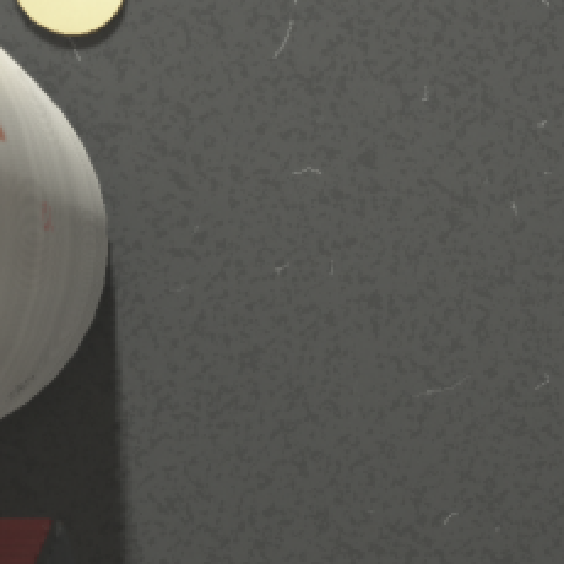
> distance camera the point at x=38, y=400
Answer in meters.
0.167 meters.
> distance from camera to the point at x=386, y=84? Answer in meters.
0.170 meters.
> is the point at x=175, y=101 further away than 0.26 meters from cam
No.
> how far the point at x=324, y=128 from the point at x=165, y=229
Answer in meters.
0.036 meters.
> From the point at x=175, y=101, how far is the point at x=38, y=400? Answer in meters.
0.062 meters.
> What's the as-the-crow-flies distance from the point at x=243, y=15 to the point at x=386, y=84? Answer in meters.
0.030 meters.
